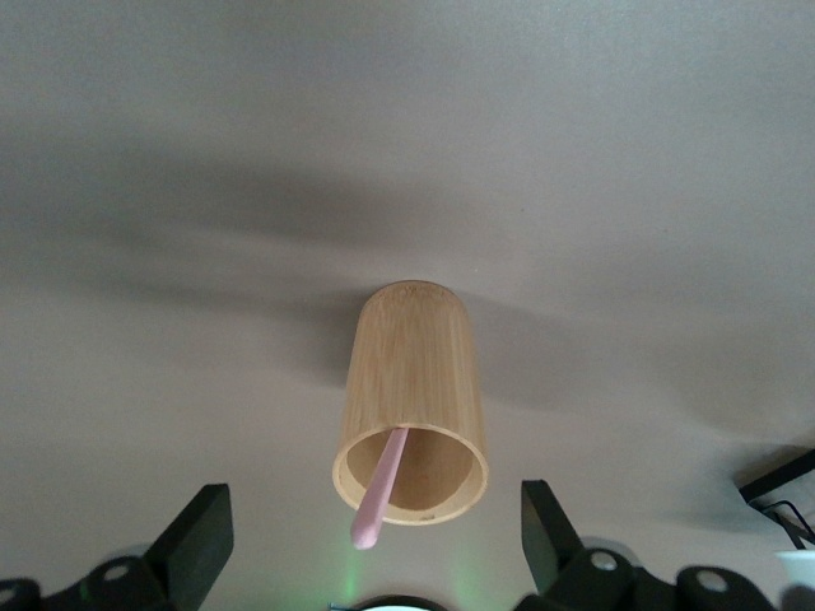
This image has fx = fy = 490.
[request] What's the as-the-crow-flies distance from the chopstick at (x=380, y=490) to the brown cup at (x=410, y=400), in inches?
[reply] ~2.1 inches
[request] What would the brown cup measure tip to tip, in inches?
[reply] ~5.7 inches
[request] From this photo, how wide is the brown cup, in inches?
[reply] ~3.0 inches
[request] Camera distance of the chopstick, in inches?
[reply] ~8.2 inches
